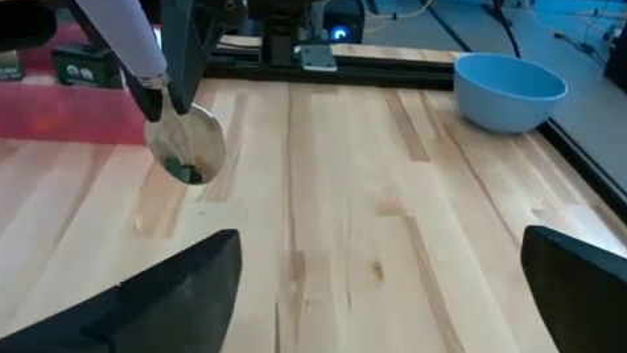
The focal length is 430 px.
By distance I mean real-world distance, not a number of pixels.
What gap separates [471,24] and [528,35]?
0.617 m

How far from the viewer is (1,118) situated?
0.466m

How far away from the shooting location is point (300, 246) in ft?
1.232

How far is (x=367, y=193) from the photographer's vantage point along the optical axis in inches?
17.36

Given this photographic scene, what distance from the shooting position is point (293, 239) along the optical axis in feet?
1.251

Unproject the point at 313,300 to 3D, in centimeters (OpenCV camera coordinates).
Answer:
(0.1, 9.4, 32.9)

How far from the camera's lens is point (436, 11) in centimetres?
413.3

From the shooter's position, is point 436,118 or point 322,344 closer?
point 322,344

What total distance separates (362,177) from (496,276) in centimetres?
17.1

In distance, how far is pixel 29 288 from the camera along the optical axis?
1.068 feet

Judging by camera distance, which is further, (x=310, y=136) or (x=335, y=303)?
(x=310, y=136)

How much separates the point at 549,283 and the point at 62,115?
1.604 ft

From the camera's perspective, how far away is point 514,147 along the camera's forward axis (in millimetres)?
537

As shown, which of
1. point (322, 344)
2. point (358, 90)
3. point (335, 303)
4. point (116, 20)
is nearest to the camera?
point (116, 20)

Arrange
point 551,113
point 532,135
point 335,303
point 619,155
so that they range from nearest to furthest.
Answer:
point 335,303 → point 551,113 → point 532,135 → point 619,155

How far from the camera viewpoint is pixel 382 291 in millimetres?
339

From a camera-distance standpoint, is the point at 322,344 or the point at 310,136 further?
the point at 310,136

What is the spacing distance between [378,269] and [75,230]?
0.834 feet

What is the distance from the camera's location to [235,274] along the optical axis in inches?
4.06

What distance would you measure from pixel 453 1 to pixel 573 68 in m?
1.665

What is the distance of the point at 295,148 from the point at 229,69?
21.2 centimetres

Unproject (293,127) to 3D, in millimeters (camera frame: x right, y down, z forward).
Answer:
(-23, -61, 542)

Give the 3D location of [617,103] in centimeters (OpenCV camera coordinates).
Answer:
(211.0, -50.6, 281.0)
